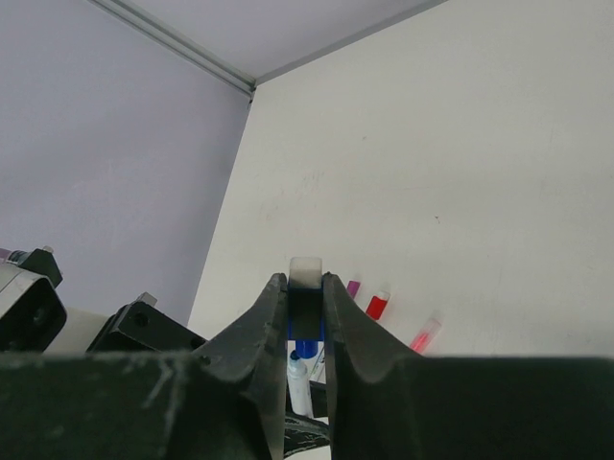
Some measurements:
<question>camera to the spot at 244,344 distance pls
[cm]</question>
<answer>8 centimeters.</answer>
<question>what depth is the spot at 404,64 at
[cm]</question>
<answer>54 centimeters.</answer>
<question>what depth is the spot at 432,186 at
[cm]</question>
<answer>45 centimeters.</answer>
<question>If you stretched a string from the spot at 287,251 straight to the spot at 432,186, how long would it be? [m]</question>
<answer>0.24 meters.</answer>
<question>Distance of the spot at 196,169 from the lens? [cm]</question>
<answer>87 centimeters.</answer>
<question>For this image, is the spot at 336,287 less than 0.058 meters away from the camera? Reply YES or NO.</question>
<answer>NO.</answer>
